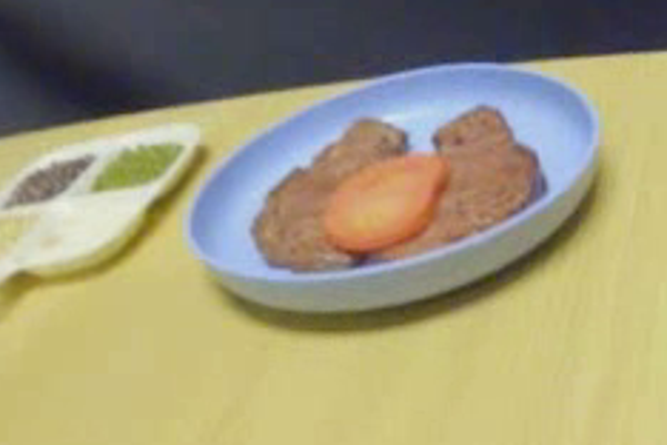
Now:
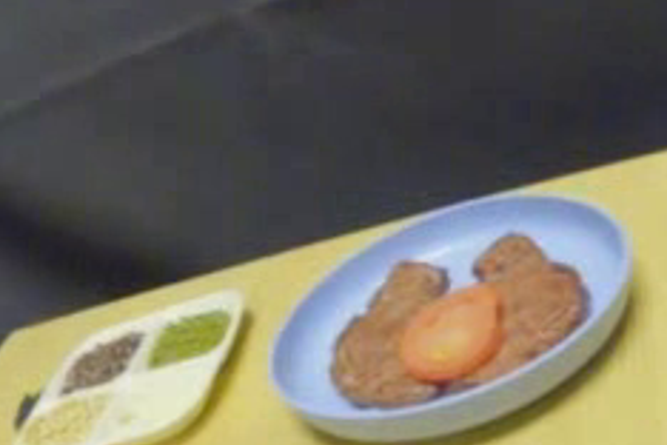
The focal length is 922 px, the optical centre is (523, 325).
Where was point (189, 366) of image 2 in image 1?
[125, 196]
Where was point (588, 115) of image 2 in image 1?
[609, 3]
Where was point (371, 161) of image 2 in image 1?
[378, 19]
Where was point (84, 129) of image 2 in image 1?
out of view
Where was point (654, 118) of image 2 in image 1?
out of view
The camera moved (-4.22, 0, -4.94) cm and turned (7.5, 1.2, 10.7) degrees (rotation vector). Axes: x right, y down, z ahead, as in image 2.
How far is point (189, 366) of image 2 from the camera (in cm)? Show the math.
In image 1: (125, 196)
Lens distortion: too large to triangulate
Depth by eye ≈ 54.8 cm
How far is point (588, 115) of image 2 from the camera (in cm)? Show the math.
In image 1: (609, 3)
Lens distortion: too large to triangulate
Depth by eye ≈ 73.9 cm
